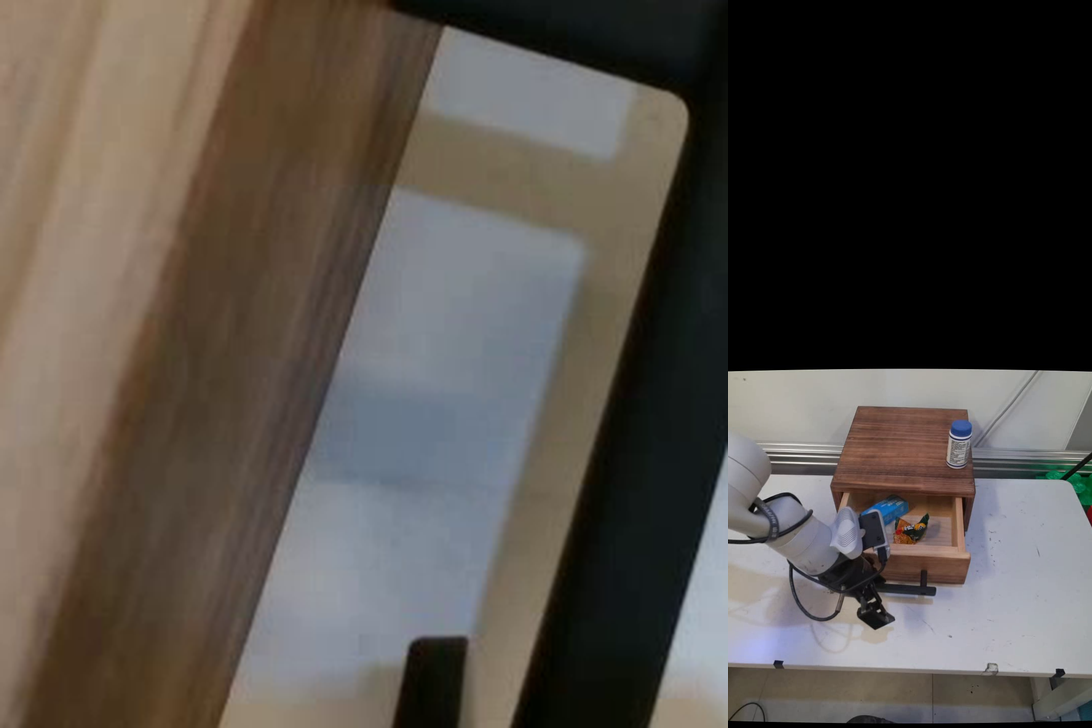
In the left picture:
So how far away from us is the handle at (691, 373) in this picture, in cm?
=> 17.1 centimeters.
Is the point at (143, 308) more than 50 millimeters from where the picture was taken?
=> Yes.
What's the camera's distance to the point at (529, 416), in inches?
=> 10.3 inches.
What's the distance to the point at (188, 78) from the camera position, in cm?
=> 11.9 centimeters.
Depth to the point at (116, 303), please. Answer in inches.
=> 4.7 inches.
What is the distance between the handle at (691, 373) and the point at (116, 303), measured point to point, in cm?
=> 7.5 centimeters.
